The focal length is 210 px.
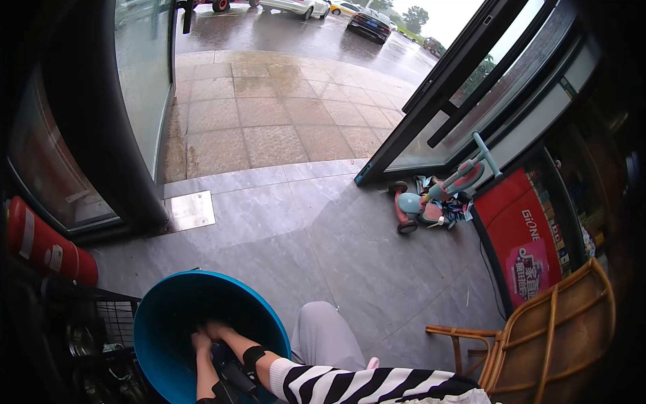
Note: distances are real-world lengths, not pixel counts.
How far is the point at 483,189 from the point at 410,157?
875mm

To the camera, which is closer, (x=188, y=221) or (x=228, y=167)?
(x=188, y=221)

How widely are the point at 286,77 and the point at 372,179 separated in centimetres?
113.0

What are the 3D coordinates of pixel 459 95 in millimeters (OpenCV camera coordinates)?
(573, -448, 650)

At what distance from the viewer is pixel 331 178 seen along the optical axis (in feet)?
3.355

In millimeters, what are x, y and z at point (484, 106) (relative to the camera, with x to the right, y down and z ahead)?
(1538, -920, 1378)

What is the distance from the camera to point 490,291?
1.082 meters

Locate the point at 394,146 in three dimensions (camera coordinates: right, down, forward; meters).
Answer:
(0.304, -0.238, 0.828)

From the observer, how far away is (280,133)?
108.2 cm

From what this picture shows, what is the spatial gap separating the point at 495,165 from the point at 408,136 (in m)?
0.402

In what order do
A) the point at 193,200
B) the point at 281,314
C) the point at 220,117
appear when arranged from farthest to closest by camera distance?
1. the point at 220,117
2. the point at 193,200
3. the point at 281,314

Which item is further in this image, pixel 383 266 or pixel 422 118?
pixel 383 266

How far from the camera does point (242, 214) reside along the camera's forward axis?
764 millimetres

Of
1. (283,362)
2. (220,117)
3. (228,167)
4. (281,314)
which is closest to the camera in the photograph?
(283,362)

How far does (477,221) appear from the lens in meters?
1.302

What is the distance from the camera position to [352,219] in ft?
3.120

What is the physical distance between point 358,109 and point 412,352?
1.662 m

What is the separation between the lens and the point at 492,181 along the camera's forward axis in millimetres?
1404

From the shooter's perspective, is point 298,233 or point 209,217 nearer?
point 209,217

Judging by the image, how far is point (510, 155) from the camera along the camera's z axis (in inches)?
46.85

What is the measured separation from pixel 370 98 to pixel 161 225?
1863mm

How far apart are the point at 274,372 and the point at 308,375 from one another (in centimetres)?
6.4

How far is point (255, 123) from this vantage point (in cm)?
105.2
